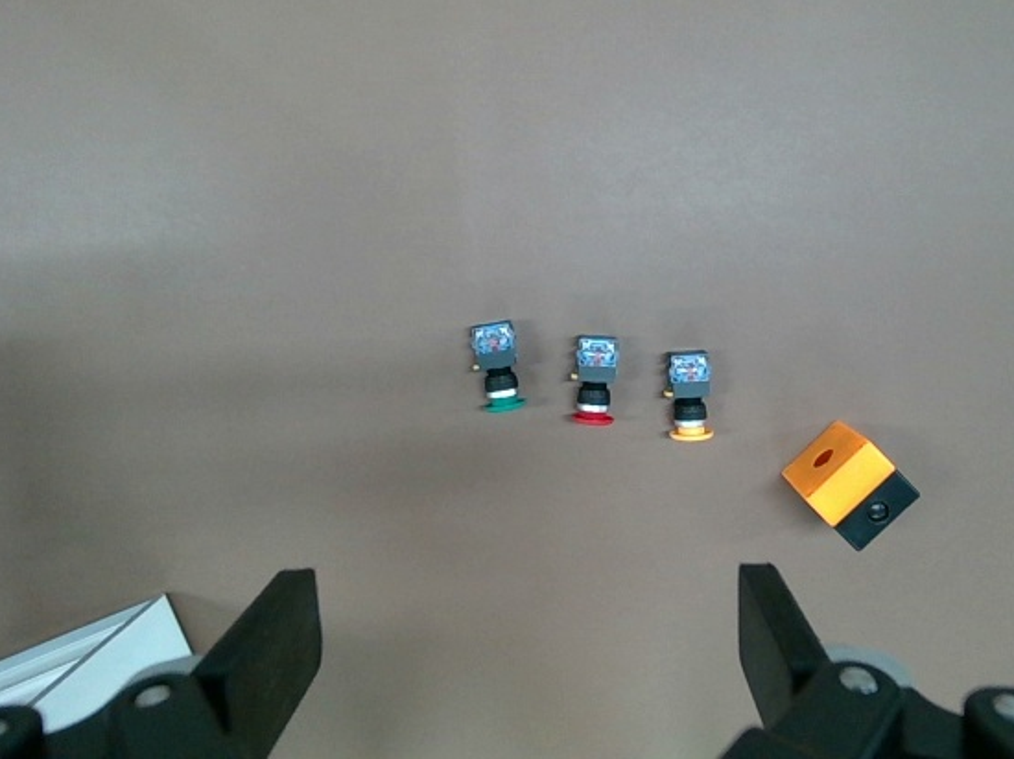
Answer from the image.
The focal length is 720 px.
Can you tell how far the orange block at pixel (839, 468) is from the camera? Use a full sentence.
The orange block at pixel (839, 468) has a depth from the camera of 23.1in.
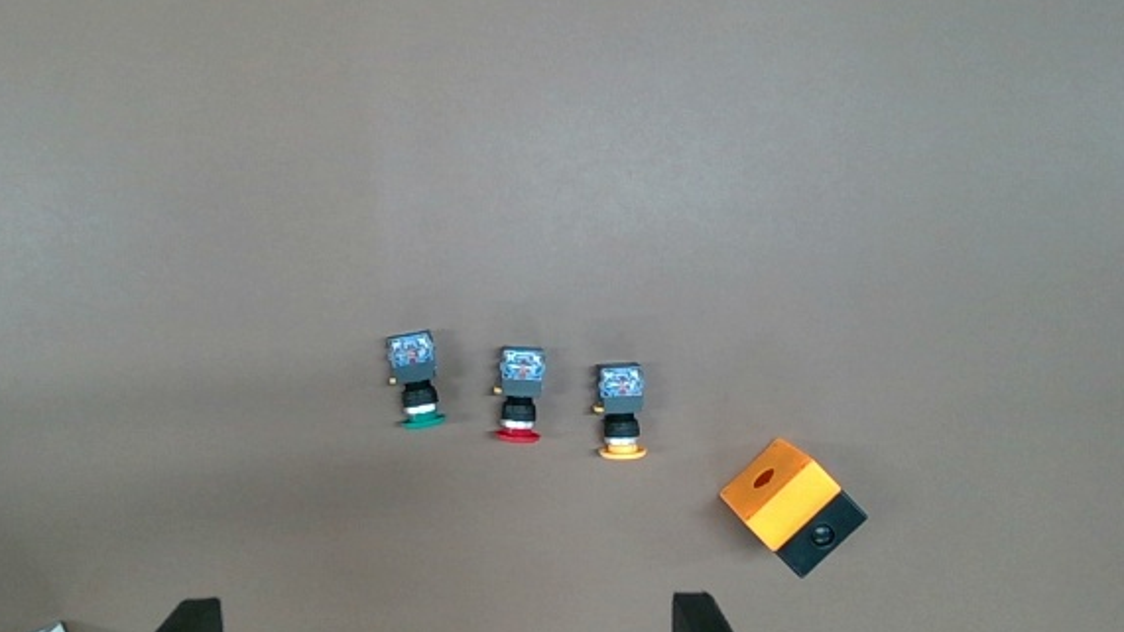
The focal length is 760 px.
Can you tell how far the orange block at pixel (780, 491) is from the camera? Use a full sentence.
The orange block at pixel (780, 491) has a depth from the camera of 23.1in.
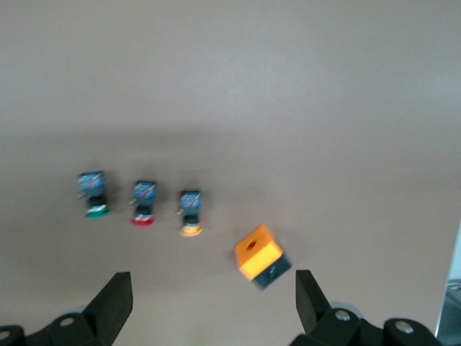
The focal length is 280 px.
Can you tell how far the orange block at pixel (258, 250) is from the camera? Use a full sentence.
The orange block at pixel (258, 250) has a depth from the camera of 19.2in.
